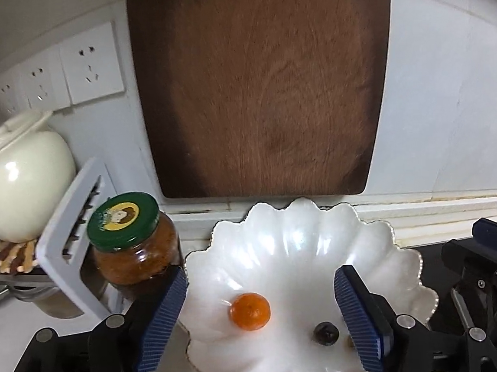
- Which way across the photo must the green-lidded jar be dragged so that it reaches the orange mandarin? Answer right or left.
= right
- The gripper's maximum opening is 8.5 centimetres. Is the orange mandarin too wide to go between the fingers?
= No
- I need the orange mandarin at the white rack at (68,235). Do I move it left or right in the picture?
= left
- With respect to the green-lidded jar, where is the white scalloped bowl at (306,235) in depth from the camera: farther or closer?
= farther
- Is the white scalloped bowl at (306,235) farther from the camera or closer to it than the white rack at (68,235)?
= farther
- Moving the orange mandarin toward the brown cutting board at (259,58): up or down, as seen in the picture?
= up
- Say right or left: which way should the dark round fruit at (326,333) move to be centred horizontally in this photo?
= left
- Someone wants to drag the brown cutting board at (259,58) to the green-lidded jar. Do they drag it right or left in the picture?
= left
